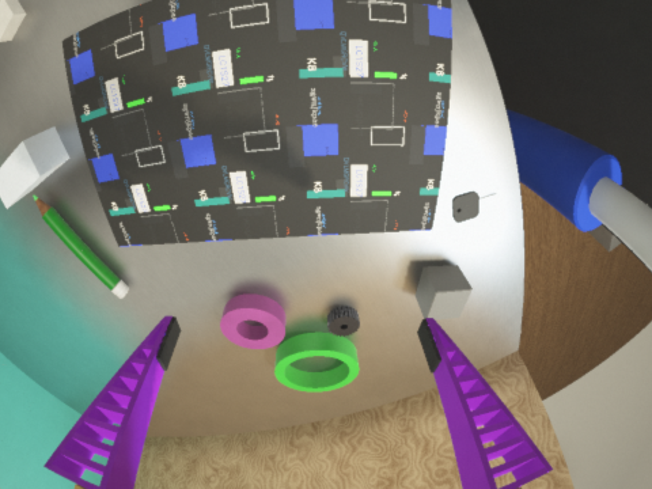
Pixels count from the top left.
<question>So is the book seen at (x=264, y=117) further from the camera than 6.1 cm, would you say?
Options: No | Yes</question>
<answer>Yes</answer>
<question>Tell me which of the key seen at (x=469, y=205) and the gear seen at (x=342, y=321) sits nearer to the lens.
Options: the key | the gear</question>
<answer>the key</answer>
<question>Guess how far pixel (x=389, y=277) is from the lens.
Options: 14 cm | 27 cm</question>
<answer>27 cm</answer>
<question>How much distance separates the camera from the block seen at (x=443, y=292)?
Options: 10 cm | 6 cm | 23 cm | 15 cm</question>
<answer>23 cm</answer>
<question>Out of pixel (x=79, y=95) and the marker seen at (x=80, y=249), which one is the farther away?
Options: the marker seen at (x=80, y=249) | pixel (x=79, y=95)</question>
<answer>the marker seen at (x=80, y=249)</answer>
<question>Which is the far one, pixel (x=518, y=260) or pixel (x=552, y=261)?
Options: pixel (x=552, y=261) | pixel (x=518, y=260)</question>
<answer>pixel (x=552, y=261)</answer>
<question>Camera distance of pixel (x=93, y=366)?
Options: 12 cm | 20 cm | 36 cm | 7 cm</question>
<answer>36 cm</answer>
